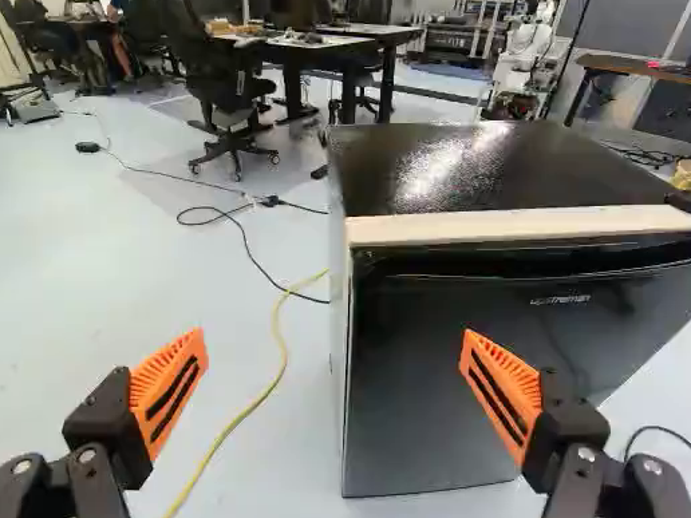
1. Give me the direct distance from the pale strip seen at (522, 225) to the point at (651, 24). (in feet) No need to be exact. Leave out the unit.
11
2. Give me the direct distance from the point at (43, 27) to the point at (533, 503). (in feet) No need to be exact. Leave out the unit.
22
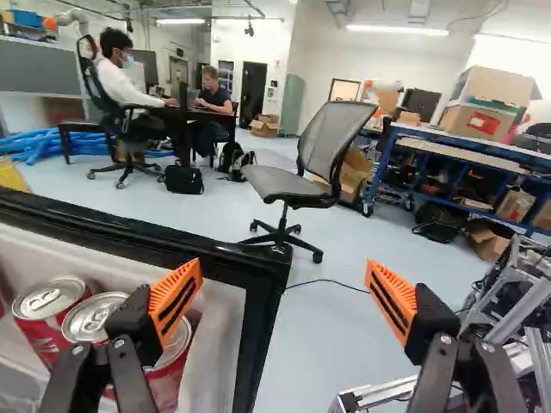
3. Give me the direct distance from the chair seen at (293, 186) to the point at (444, 52). (in feet) No need to be exact. Leave out the unit.
21
4. Give me the direct distance from the point at (318, 44) to the point at (247, 83). (in feet) No need to be exact. Leave out the unit.
8
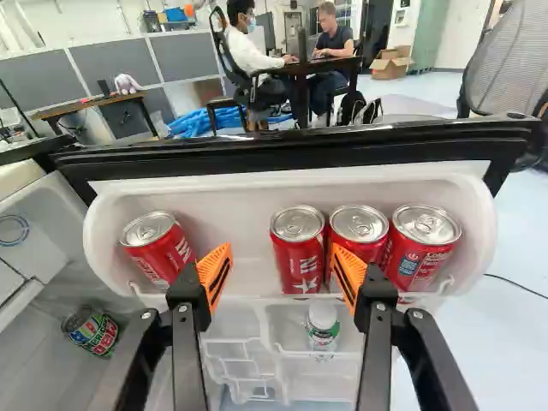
5. Give me the direct distance from the point at (152, 127) to the door shelf seen at (228, 198). (in feet) No need to be exact. Leave out the unit.
10
6. Give me the direct distance from the point at (363, 164) to the point at (258, 109). (in feet) No need to be exact. Leave out the unit.
7
